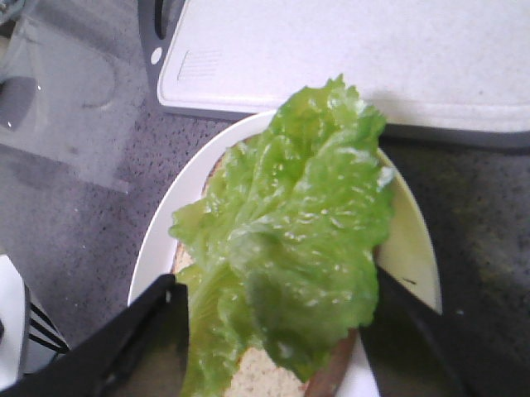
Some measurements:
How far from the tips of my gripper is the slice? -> approximately 2.5 inches
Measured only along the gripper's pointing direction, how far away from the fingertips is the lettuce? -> approximately 0.6 inches
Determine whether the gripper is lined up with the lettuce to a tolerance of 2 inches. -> yes
